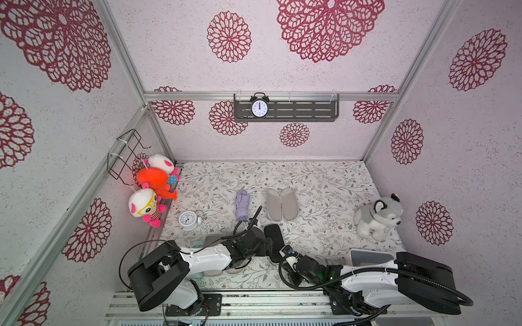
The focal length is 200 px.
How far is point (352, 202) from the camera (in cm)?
105.2
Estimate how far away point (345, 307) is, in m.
0.748
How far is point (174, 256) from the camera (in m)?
0.485
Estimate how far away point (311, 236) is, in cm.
93.6
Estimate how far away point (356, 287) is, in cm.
57.6
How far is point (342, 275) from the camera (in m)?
0.606
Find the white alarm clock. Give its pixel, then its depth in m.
(188, 221), 0.947 m
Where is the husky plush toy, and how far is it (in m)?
(374, 221), 0.860 m
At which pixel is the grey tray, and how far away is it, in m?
(355, 256), 0.820 m
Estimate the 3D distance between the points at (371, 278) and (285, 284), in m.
0.257
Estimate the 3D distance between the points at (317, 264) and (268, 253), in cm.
20.5
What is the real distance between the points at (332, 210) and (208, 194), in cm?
65.2
